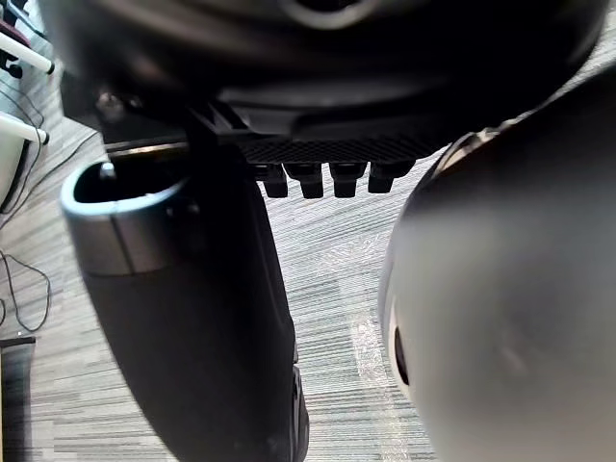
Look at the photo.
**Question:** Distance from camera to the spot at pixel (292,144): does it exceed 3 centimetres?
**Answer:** Yes.

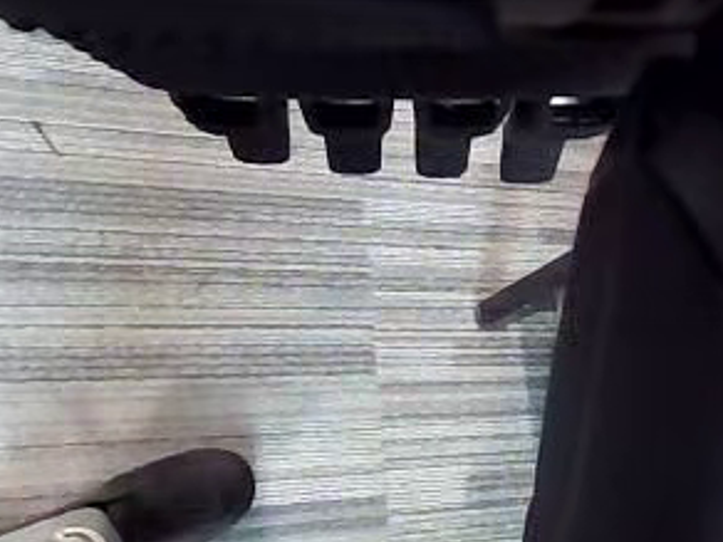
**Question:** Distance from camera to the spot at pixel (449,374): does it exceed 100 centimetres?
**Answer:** No.

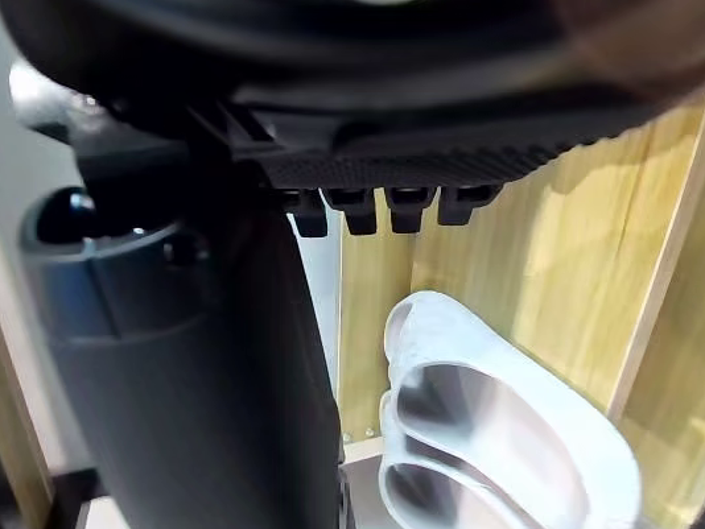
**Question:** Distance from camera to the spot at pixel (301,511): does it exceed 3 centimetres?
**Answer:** Yes.

